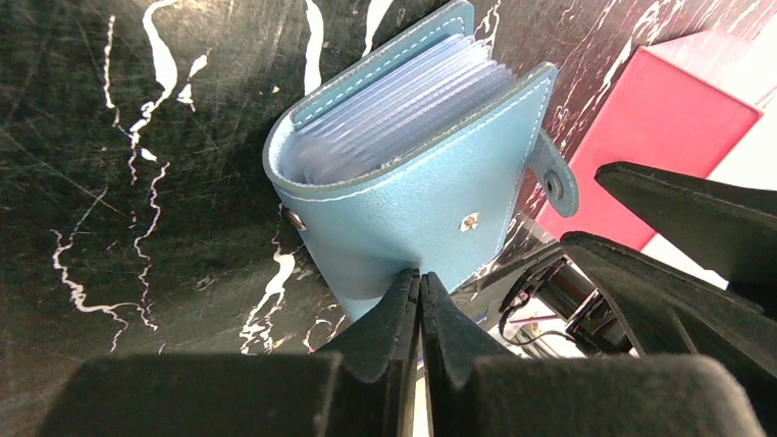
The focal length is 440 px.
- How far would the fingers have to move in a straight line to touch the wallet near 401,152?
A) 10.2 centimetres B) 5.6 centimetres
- B
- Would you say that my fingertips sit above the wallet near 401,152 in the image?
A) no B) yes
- A
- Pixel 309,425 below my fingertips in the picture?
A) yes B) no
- A
